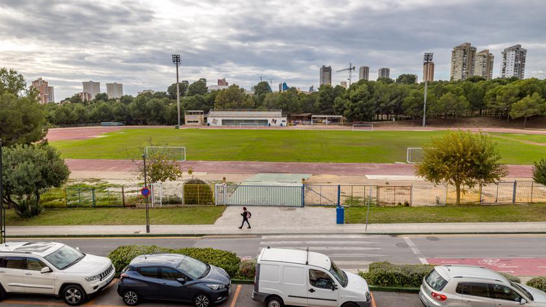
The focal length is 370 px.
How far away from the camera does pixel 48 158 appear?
2870 centimetres

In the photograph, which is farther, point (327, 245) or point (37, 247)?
point (327, 245)

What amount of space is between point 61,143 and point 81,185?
45.0 m

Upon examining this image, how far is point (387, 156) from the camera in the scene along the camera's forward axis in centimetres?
5411

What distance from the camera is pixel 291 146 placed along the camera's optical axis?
65053mm

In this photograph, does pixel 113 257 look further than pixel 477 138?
No

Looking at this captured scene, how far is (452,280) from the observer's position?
11.3 metres

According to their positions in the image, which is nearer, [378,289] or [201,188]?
[378,289]

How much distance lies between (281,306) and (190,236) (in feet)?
37.6

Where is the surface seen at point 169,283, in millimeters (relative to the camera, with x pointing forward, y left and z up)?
(11851, 3330, -4200)

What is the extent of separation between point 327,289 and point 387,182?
26841 millimetres

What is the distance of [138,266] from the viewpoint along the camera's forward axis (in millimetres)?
12174

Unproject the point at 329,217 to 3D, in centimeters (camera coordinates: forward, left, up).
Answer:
(2519, -391, -441)

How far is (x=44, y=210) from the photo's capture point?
28129 mm

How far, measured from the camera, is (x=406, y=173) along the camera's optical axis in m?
42.0

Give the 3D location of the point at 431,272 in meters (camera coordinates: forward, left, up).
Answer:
(12.52, -5.44, -4.08)

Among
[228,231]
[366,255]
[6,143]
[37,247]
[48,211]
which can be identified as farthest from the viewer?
[6,143]

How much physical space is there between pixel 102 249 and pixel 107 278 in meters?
7.73

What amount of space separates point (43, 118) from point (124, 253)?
1226 inches

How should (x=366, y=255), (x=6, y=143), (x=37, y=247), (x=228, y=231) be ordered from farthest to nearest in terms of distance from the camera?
(x=6, y=143), (x=228, y=231), (x=366, y=255), (x=37, y=247)

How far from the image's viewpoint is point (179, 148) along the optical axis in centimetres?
5936

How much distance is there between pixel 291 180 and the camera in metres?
36.5

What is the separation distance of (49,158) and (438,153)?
30.6m
